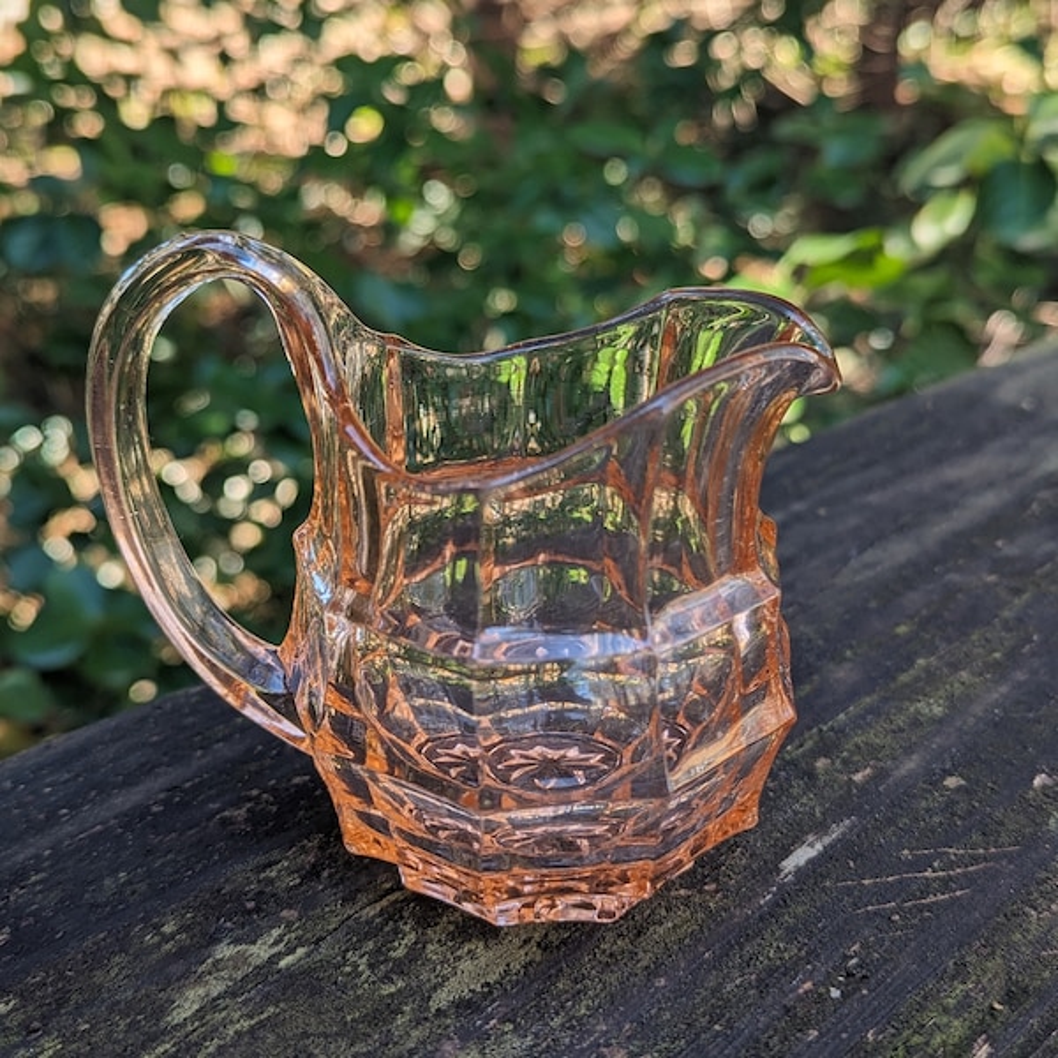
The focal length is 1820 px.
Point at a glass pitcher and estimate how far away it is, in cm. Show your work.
Location: (501, 577)
Opposite edges: (120, 286), (760, 778)
Apparent span = sqrt((760 - 120)^2 + (778 - 286)^2) = 807 px
True span: about 11.6 cm
Depth = focal length * true span / apparent span = 1820 * 11.6 / 807 = 26.2 cm
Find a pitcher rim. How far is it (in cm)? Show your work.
Location: (625, 420)
Opposite edges: (357, 448), (819, 328)
Apparent span = sqrt((819 - 357)^2 + (448 - 328)^2) = 477 px
True span: about 6.5 cm
Depth = focal length * true span / apparent span = 1820 * 6.5 / 477 = 24.8 cm
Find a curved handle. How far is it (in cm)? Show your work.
Location: (131, 448)
Opposite edges: (194, 237), (226, 699)
Apparent span = sqrt((226 - 194)^2 + (699 - 237)^2) = 463 px
True span: about 6.9 cm
Depth = focal length * true span / apparent span = 1820 * 6.9 / 463 = 27.1 cm
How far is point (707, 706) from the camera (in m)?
0.26
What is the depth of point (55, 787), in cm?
29.6
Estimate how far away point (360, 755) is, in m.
0.26
